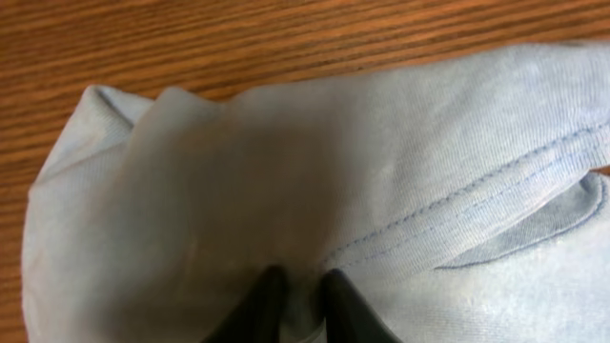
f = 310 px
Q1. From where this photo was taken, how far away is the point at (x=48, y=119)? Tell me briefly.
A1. 10.1 cm from the camera.

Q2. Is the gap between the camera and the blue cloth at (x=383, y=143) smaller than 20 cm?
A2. Yes.

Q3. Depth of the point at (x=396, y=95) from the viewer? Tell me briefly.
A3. 9.2 cm.

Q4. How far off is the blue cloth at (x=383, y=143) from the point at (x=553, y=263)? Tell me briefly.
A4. They're about 6.5 cm apart.

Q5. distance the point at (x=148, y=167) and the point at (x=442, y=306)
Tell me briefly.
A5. About 10.1 cm, straight-line.

